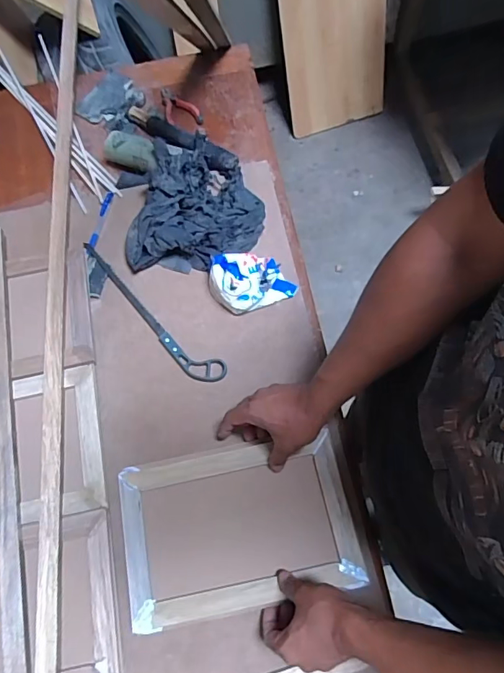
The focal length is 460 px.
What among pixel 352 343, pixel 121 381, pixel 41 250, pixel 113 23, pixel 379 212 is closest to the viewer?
pixel 352 343

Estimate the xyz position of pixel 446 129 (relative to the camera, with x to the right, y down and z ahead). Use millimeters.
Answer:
(633, -668, 1555)

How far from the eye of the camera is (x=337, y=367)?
0.493 meters

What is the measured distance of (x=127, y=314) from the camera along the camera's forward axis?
0.736 metres

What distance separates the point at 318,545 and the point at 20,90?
999 mm

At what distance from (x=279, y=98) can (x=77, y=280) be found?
4.790 ft

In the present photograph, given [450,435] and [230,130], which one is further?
[230,130]

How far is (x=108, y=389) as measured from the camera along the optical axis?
2.280ft

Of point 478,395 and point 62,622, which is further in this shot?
point 62,622

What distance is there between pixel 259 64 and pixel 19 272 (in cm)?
142.2

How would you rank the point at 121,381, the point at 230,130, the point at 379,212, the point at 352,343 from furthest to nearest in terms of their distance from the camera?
1. the point at 379,212
2. the point at 230,130
3. the point at 121,381
4. the point at 352,343

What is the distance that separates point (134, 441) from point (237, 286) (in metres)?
0.272

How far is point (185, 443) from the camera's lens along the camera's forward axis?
653 millimetres

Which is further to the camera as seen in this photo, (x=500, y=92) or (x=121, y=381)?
(x=500, y=92)

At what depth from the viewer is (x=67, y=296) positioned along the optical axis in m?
0.722

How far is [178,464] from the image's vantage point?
0.630 metres

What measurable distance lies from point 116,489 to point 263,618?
252 millimetres

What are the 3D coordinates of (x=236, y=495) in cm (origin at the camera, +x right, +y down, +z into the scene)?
(-2.1, 21.8, 62.0)

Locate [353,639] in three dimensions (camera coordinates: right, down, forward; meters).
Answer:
(0.095, 0.285, 0.420)

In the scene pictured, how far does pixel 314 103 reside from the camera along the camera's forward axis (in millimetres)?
1952

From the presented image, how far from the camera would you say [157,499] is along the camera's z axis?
0.615 m

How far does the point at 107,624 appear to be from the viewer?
1.812 feet

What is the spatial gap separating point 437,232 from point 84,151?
732 mm
